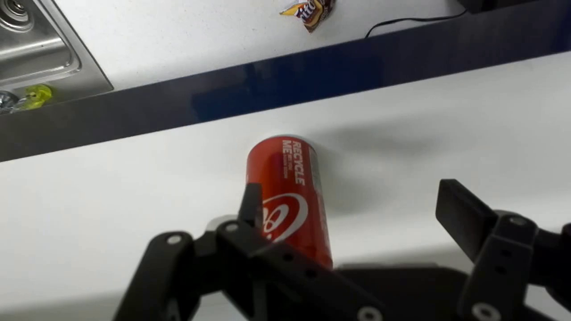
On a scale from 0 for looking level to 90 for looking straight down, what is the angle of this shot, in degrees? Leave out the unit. 47
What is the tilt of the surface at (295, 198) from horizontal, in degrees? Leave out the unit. 87
